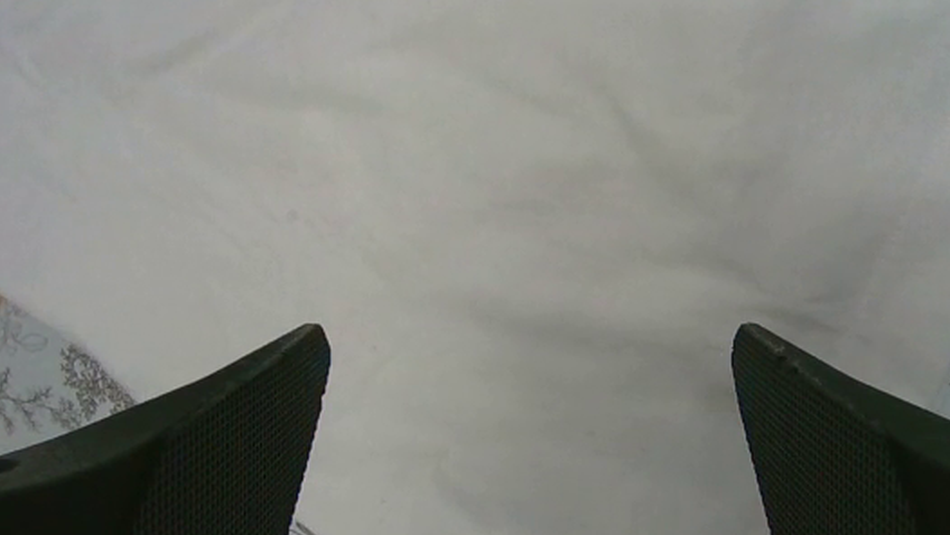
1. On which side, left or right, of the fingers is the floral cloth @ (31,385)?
Left
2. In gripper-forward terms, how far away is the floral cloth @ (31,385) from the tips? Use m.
About 0.086 m
